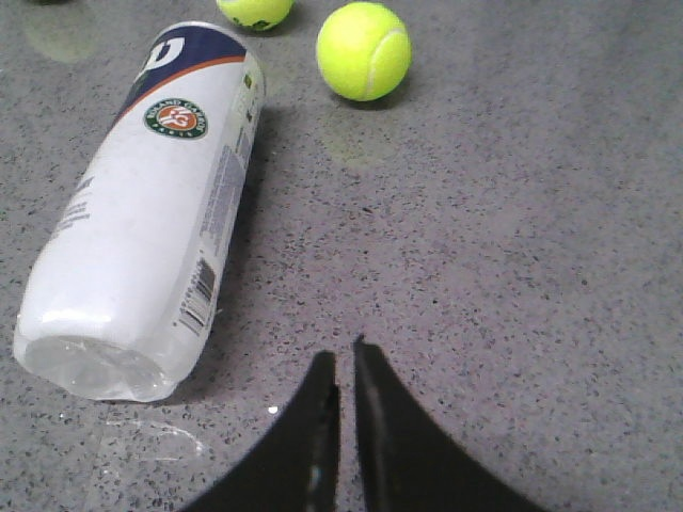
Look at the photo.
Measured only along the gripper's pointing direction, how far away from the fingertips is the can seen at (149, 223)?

0.106 m or so.

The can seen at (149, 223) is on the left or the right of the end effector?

Left, no doubt.

